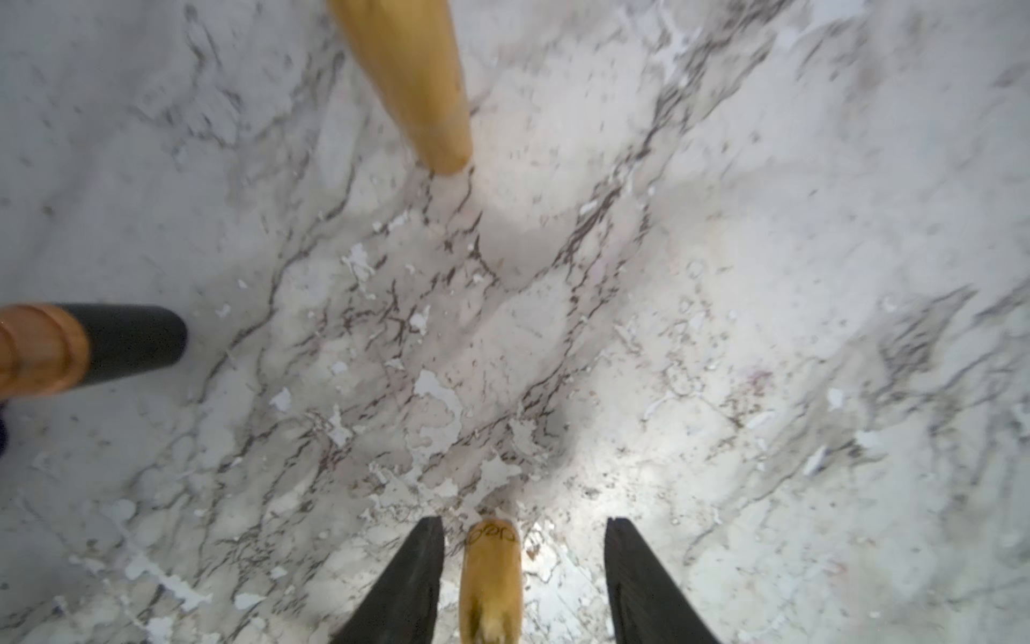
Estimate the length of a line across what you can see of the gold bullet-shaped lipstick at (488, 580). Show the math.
Actual span ~ 1.7 cm
Edges: (461, 580), (521, 580)
Span in the image = 521 - 461 = 60 px
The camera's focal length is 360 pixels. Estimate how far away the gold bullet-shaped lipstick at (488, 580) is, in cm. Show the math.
Depth = focal length * actual span / span in the image = 360 * 1.7 / 60 = 10.2 cm
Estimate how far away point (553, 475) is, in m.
0.122
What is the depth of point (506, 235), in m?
0.115
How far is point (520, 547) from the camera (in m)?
0.121
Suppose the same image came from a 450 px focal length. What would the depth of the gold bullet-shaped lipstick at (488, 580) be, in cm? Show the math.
Depth = focal length * actual span / span in the image = 450 * 1.7 / 60 = 12.8 cm
